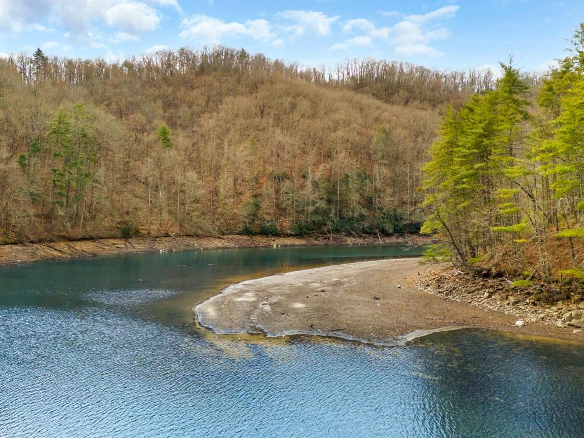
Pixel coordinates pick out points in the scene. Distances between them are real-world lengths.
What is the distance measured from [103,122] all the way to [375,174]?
52292 millimetres

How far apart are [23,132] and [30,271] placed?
75.9 ft

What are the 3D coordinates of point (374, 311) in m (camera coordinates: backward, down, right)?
(-22.35, 5.35, 4.71)

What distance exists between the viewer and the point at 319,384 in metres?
13.5

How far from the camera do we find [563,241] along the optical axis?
2370cm

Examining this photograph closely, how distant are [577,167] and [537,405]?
40.5 ft

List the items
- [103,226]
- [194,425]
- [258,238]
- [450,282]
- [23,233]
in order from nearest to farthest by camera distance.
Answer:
[194,425] → [450,282] → [23,233] → [103,226] → [258,238]

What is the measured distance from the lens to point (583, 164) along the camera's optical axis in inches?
752

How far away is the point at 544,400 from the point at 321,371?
23.9 ft

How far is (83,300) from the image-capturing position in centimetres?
2476

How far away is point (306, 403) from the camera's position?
40.1 ft

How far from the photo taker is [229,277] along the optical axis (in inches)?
1356

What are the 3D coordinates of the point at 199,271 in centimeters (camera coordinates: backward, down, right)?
(-3759, 526, -927)

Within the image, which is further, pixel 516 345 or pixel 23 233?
pixel 23 233

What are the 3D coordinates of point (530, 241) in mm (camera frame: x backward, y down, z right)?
(-23847, 1345, 14352)

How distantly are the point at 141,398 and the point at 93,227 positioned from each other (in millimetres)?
47463

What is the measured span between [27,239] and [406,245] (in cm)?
5847

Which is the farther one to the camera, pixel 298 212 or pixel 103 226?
pixel 298 212

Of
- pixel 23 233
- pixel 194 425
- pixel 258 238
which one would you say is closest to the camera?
pixel 194 425

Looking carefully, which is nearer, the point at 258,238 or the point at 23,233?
the point at 23,233

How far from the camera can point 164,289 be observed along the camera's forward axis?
2876cm

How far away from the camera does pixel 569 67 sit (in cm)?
2560

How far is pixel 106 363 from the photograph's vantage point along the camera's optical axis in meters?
14.6
